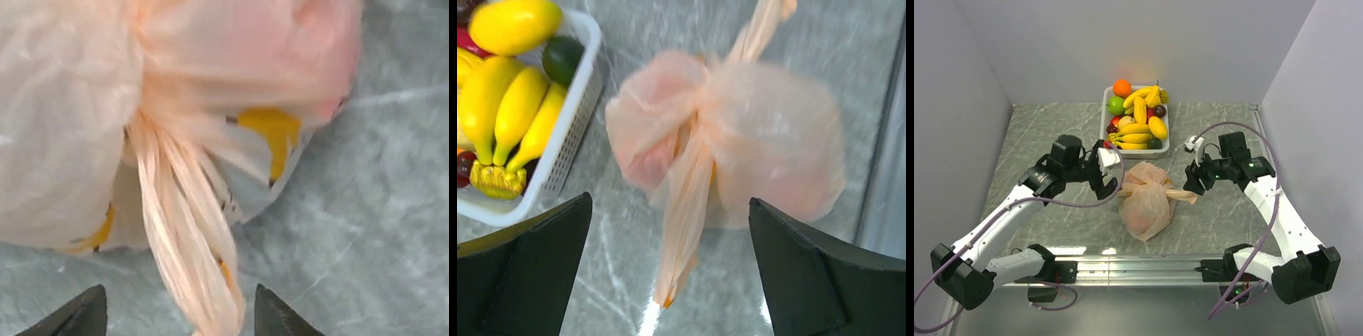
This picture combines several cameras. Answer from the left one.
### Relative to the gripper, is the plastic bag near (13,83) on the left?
yes

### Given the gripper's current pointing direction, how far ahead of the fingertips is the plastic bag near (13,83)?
0.08 metres

